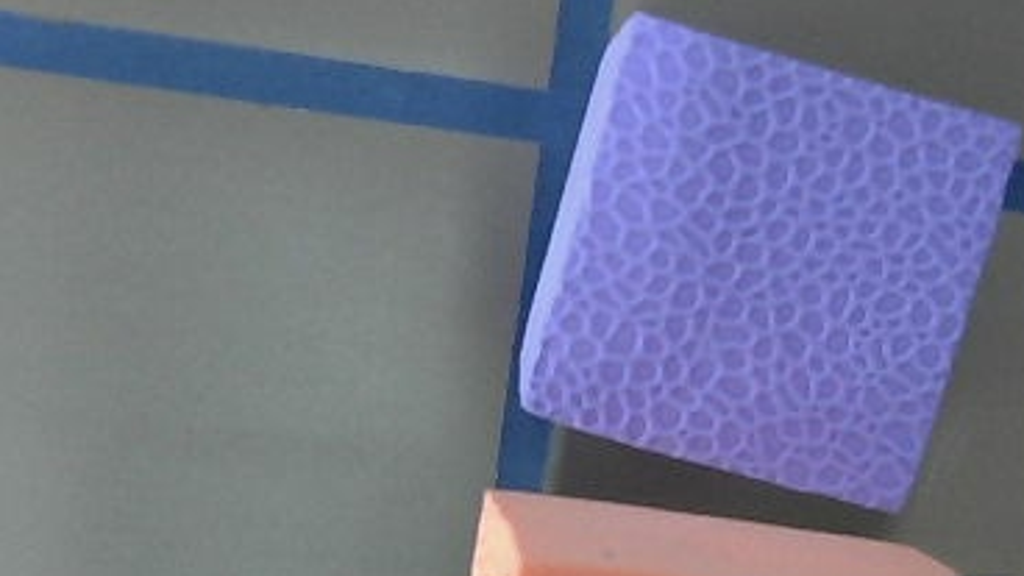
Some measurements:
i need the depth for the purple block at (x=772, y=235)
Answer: I'd say 18.4 centimetres.
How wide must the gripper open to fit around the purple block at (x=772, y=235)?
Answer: My estimate is 6.0 centimetres.
